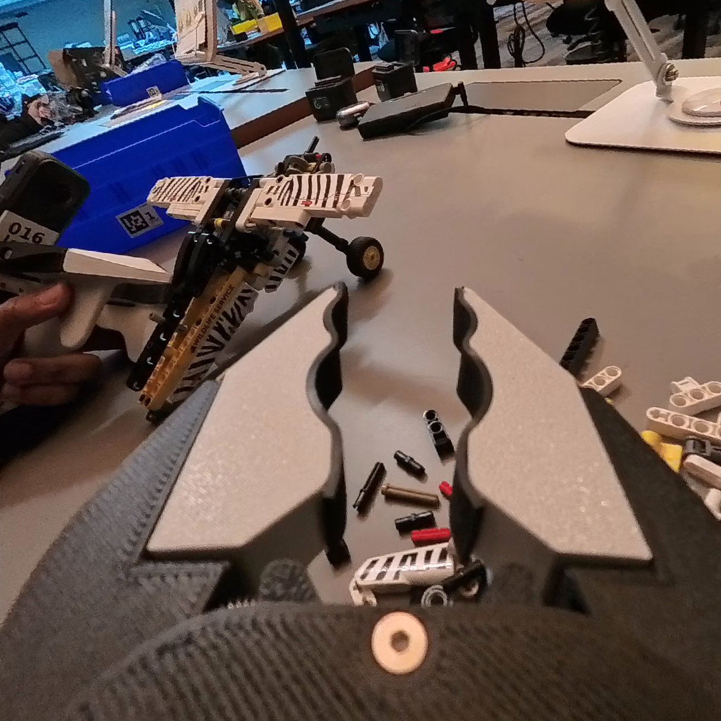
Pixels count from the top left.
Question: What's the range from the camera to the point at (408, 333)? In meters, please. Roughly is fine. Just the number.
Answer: 0.28

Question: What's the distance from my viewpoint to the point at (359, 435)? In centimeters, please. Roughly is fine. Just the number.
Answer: 24

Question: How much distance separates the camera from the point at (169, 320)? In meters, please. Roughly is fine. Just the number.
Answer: 0.30

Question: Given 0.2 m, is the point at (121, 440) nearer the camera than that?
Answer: no

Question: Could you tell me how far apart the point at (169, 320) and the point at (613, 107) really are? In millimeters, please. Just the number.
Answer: 469

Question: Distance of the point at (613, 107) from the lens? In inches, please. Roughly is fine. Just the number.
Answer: 17

